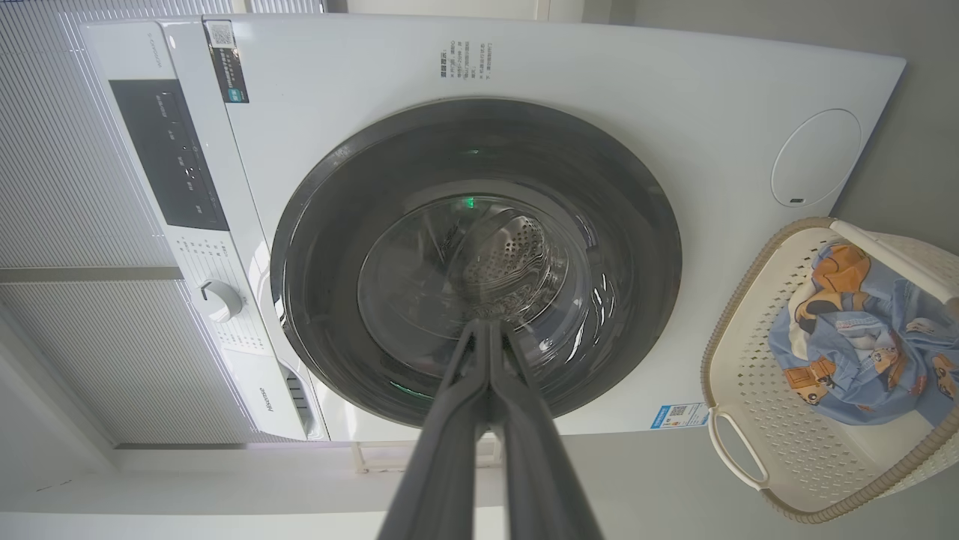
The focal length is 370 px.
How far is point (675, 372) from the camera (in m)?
0.545
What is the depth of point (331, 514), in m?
1.471
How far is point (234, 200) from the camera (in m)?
0.373
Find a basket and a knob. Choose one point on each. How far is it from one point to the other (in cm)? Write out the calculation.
Basket: at (830, 463), depth ~ 38.6 cm
Knob: at (218, 301), depth ~ 42.3 cm
Gap in the image plane ~ 72.8 cm
Depth gap = 42.3 - 38.6 = 3.7 cm
Straight-line distance = sqrt(gap in the image plane**2 + depth gap**2) = sqrt(72.8**2 + 3.7**2) = 72.9 cm
